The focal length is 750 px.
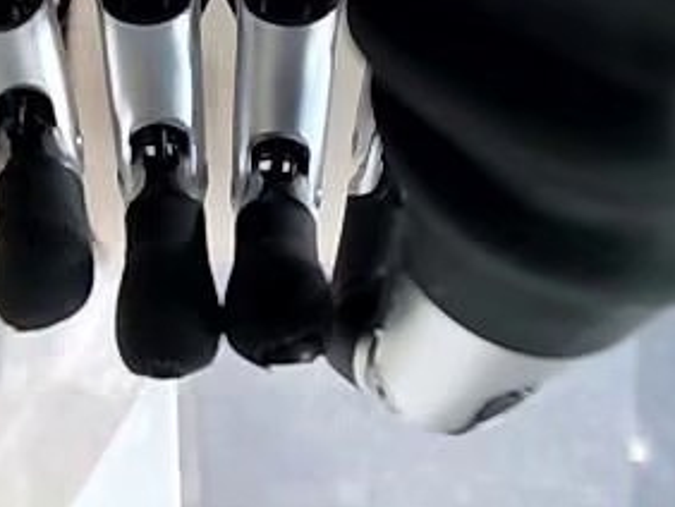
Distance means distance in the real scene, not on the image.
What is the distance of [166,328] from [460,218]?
2.48 inches

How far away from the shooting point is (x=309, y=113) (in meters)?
0.133

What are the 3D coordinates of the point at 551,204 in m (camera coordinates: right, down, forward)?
(0.019, -0.004, 0.069)

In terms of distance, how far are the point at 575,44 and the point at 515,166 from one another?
0.49 inches

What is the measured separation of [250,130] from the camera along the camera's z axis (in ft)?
0.444

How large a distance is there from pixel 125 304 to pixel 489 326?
0.208 ft

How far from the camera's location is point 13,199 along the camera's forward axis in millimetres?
114

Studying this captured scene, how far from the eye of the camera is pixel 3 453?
149 mm

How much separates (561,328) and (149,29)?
0.259 ft

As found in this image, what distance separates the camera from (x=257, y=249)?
0.424 ft

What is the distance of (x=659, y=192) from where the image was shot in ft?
0.212

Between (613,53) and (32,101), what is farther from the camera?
(32,101)

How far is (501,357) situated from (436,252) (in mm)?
19

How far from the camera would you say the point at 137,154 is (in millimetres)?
139

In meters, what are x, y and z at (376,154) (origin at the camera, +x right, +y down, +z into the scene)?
(0.007, -0.017, 0.132)

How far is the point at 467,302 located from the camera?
0.091 metres

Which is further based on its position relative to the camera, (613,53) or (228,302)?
(228,302)

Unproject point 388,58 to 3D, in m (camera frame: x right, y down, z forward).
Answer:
(0.005, -0.018, 0.071)

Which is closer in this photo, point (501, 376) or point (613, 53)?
point (613, 53)

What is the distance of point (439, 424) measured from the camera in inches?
4.76

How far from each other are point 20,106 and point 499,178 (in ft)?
0.279
